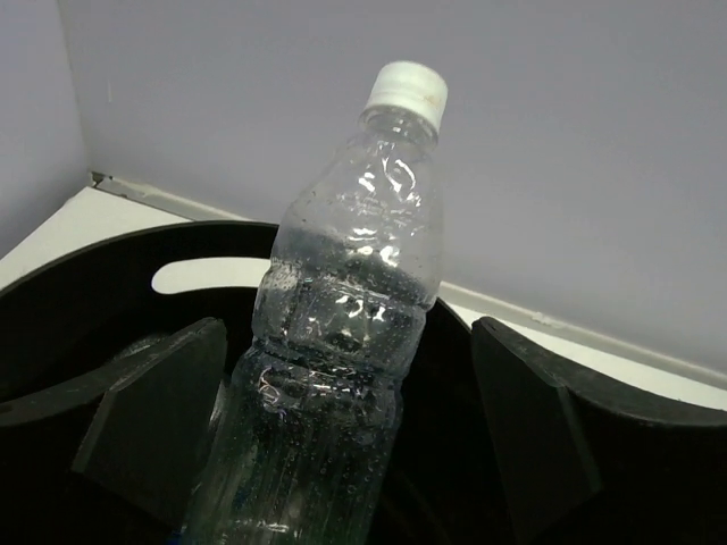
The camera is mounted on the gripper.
<question>Depth reading at pixel 341,371?
A. 0.266m B. 0.144m</question>
<answer>B</answer>
<question>What's the distance from my viewpoint to pixel 336,118?
A. 1.002m B. 0.482m C. 2.082m</question>
<answer>B</answer>
<question>What's the depth of pixel 631,220 in this frame?
A. 0.110m B. 0.506m C. 1.085m D. 0.236m</question>
<answer>B</answer>
<question>Need depth of pixel 225,98 from the camera.
A. 0.127m B. 0.249m C. 0.487m</question>
<answer>C</answer>
